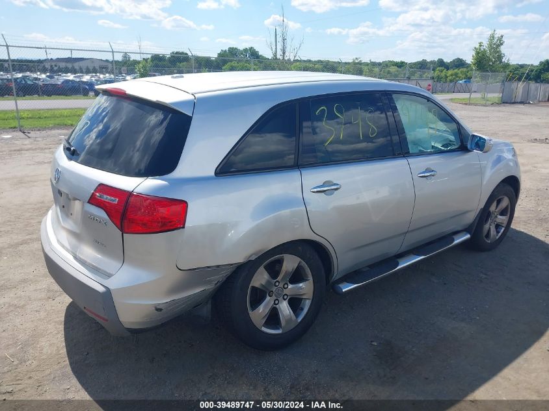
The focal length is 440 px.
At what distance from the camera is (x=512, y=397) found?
2765 mm

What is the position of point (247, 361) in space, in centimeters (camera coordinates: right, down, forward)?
(-19, 108, 305)

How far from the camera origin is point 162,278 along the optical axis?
253cm

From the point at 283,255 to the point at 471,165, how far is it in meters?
2.39

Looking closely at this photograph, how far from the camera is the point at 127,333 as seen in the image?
2.63m

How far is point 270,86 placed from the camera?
309cm

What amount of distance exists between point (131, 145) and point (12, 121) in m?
14.3

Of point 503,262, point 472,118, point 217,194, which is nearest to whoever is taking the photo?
point 217,194

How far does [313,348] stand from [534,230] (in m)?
3.92

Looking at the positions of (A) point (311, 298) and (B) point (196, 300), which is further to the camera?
(A) point (311, 298)

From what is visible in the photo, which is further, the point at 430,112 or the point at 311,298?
the point at 430,112

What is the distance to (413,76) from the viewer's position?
26.3 metres

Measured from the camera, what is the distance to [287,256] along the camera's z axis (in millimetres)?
3008

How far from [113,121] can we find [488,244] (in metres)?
4.07

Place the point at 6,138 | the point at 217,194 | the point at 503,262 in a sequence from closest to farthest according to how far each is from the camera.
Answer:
the point at 217,194 < the point at 503,262 < the point at 6,138

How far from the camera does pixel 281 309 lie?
3.09 m

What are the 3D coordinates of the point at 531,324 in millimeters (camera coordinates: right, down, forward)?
(2062, 962, 3543)

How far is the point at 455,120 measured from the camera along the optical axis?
14.1 feet

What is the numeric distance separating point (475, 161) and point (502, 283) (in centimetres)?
121

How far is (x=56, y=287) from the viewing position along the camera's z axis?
13.0 feet

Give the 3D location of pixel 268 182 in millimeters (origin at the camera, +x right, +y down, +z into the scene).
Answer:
(-36, -152, 2853)

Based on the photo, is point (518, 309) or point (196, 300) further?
point (518, 309)

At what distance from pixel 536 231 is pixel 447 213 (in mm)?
2239
